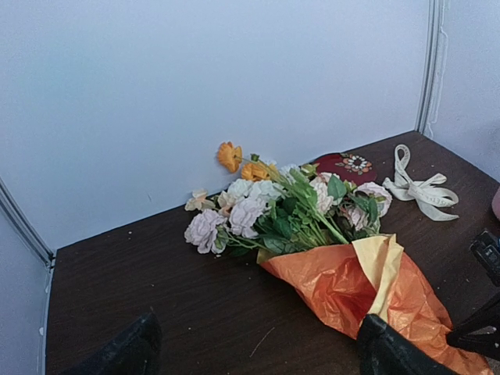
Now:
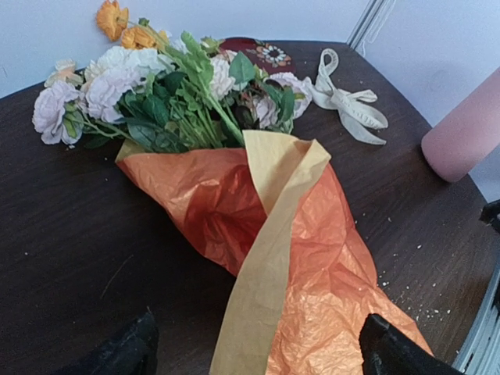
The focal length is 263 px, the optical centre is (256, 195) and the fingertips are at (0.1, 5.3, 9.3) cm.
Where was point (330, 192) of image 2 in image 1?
[409, 272]
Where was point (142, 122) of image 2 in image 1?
[273, 237]
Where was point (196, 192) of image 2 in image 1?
[319, 279]
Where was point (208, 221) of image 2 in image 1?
[327, 298]
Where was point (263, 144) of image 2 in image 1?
[365, 246]
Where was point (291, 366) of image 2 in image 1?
out of view
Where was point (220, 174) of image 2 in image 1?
[335, 265]
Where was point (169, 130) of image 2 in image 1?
[293, 241]
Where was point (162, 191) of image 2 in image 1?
[296, 279]
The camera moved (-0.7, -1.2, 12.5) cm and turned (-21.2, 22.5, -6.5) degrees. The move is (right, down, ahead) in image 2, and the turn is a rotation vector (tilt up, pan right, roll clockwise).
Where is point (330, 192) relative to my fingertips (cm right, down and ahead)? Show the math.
Same point in image 1: (409, 272)
Lens distortion: too large to triangulate
Estimated depth ≈ 21.2 cm
Right of the camera = (x - centre x) × depth / focal length = (330 - 256) × 21.2 / 263 = 6.0 cm
Down from the camera = (y - centre y) × depth / focal length = (192 - 195) × 21.2 / 263 = -0.2 cm
Offset = (right, down, depth) - fingertips = (6.0, -0.2, 21.2) - (0.1, 5.3, 9.3) = (5.9, -5.5, 11.9) cm
Between the fingers? no
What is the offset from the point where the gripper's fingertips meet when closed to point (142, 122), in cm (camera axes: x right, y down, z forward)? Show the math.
Same point in image 1: (273, 237)
Lens distortion: too large to triangulate
Estimated depth ≈ 25.6 cm
Right of the camera ≈ -12.2 cm
Down from the camera ≈ -7.8 cm
Offset = (right, down, depth) - fingertips = (-12.2, -7.8, 25.6) - (0.1, 5.3, 9.3) = (-12.3, -13.1, 16.3) cm
Between the fingers? no
